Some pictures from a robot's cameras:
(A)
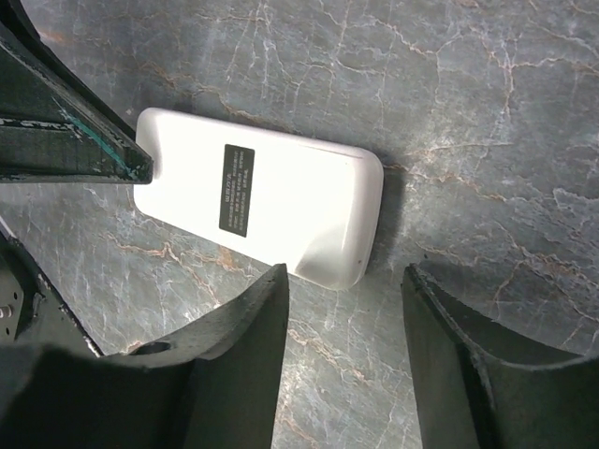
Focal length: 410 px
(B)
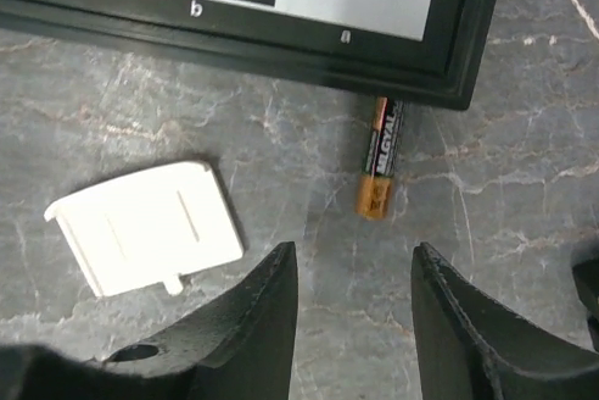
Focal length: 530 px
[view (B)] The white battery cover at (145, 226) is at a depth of 157 millimetres.
